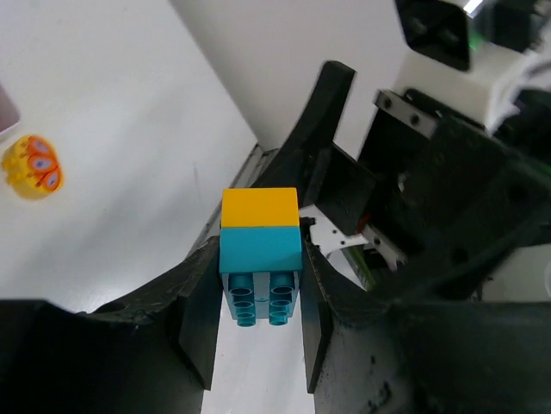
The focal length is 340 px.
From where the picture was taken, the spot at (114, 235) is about 0.432 m away.
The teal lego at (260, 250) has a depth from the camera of 0.131 m.
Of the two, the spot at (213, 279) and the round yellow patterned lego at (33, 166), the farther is the round yellow patterned lego at (33, 166).
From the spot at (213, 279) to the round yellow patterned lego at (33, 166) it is 0.326 m.
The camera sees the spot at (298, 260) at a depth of 0.130 m.
